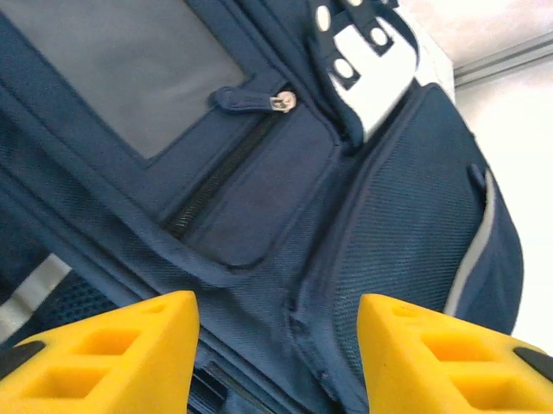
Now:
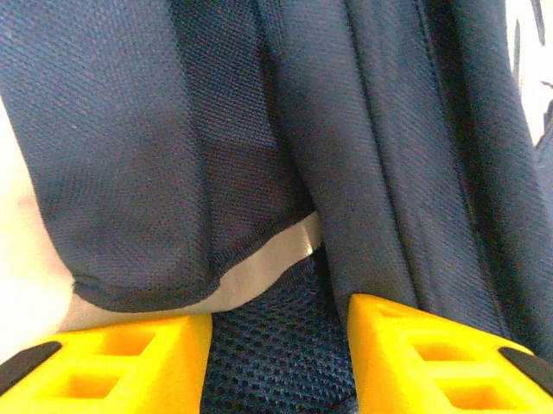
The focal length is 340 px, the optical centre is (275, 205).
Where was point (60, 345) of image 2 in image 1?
on the gripper
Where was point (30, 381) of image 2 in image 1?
on the gripper
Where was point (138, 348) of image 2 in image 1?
on the gripper
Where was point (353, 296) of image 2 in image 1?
on the gripper
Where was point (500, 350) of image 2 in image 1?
on the gripper
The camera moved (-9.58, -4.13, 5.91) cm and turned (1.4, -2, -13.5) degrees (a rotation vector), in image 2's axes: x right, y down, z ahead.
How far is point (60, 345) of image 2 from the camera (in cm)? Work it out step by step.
In image 1: it moves with the camera, so can't triangulate
Depth ~ 6.3 cm
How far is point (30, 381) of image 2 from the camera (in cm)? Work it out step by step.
In image 1: it moves with the camera, so can't triangulate
Depth ~ 5.4 cm
